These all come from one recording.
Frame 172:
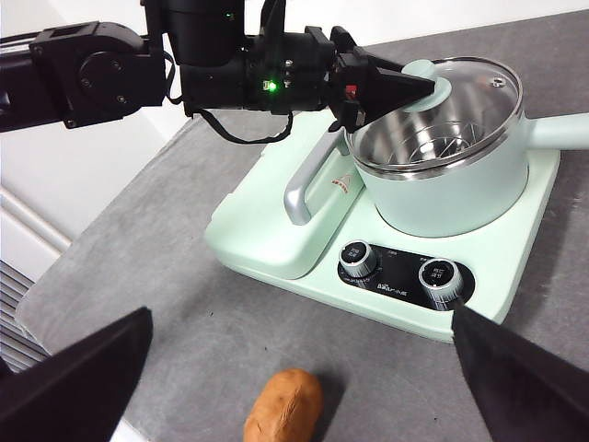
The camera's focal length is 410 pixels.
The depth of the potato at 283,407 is 0.363 metres.
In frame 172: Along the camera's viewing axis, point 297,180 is 0.442 metres out.
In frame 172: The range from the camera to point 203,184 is 0.789 metres.
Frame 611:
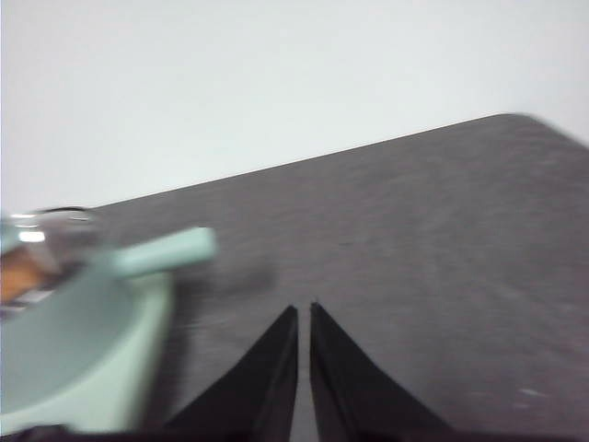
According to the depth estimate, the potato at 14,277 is 0.327 metres from the camera.
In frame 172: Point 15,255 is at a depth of 1.333 metres.
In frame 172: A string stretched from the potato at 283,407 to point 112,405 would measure 0.288 metres.
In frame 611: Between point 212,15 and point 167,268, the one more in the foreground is point 167,268.
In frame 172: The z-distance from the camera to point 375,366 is 0.404 metres.
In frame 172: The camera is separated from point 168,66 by 0.325 metres.
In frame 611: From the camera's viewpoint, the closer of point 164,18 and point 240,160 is point 164,18.
